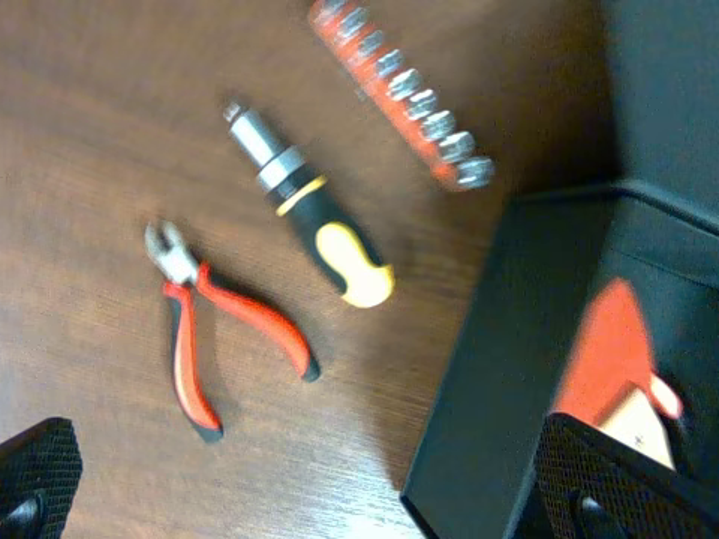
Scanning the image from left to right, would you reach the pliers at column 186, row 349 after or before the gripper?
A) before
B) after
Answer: A
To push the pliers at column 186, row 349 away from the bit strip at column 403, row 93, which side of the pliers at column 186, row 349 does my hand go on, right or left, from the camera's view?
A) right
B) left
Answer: A
